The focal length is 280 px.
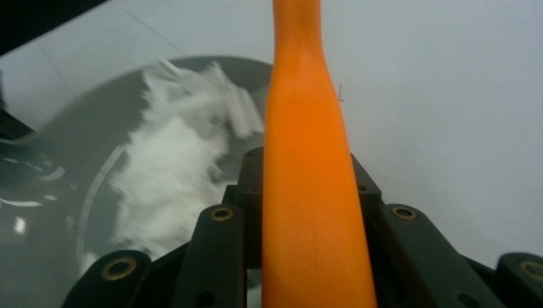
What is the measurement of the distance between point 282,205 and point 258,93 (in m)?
0.133

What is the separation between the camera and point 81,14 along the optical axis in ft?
1.044

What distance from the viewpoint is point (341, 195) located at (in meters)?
0.071

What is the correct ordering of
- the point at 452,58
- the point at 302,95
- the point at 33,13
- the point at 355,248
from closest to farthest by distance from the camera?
the point at 355,248 < the point at 302,95 < the point at 452,58 < the point at 33,13

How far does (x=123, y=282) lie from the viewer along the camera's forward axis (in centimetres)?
5.4

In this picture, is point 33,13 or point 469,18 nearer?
point 469,18

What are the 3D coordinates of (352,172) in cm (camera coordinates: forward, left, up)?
(7.8, -2.3, -0.5)

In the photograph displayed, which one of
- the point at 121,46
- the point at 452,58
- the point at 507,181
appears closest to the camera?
the point at 507,181

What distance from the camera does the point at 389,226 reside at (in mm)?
68

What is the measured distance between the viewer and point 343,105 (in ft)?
0.571

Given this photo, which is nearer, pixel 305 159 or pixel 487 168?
pixel 305 159

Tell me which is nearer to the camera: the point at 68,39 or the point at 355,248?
the point at 355,248

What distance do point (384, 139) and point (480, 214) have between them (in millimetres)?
57

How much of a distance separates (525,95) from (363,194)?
0.477 feet

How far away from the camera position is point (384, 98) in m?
0.172

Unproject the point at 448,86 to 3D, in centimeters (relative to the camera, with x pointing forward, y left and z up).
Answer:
(16.9, -10.9, 4.1)

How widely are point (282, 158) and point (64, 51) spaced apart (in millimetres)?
305

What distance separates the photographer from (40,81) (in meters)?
0.254

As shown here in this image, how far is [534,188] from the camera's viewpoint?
0.129 metres

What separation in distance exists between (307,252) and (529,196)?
0.127 meters

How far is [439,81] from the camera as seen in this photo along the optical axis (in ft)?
0.564

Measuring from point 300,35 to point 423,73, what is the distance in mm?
123

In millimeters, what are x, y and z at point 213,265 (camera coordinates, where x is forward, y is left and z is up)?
(56, 12, -22)
